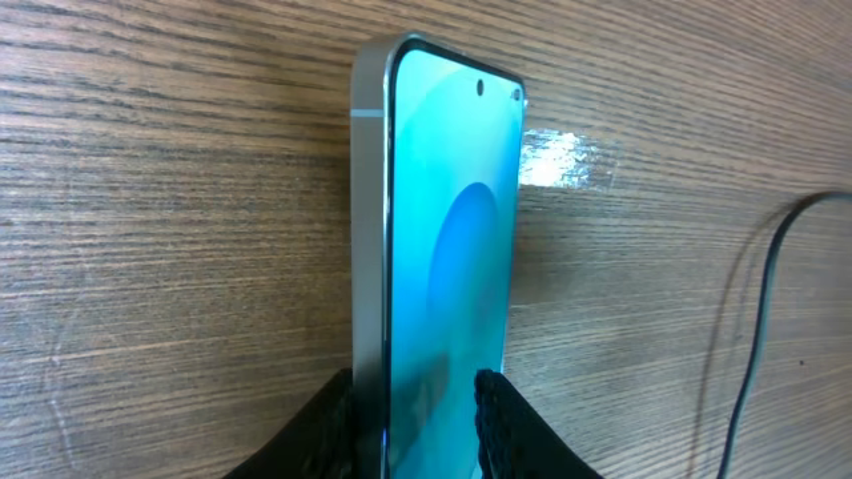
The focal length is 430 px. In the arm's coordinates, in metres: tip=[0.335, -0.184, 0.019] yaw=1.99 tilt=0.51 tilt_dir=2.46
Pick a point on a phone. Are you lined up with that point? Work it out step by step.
Phone: pixel (439, 104)
Spot straight below the gripper: (422, 393)
Offset right in the image ≈ 0.002 m
Offset up in the image ≈ 0.061 m
Image right, in the arm's axes = (cos(yaw), sin(yaw)) = (cos(1.99), sin(1.99)) = (-0.407, 0.913)
Image up, in the arm's axes = (-sin(yaw), cos(yaw)) = (-0.913, -0.407)
Move = offset right × image right + offset up × image up = 0.002 × (-0.407, 0.913) + 0.061 × (-0.913, -0.407) = (-0.057, -0.023) m
Goal = tip + move = (0.335, -0.184) + (-0.057, -0.023) = (0.278, -0.207) m
Length of the move = √((-0.057)² + (-0.023)²) = 0.061 m
Lined up (within 0.02 m)? 0.061 ≥ 0.02, so no
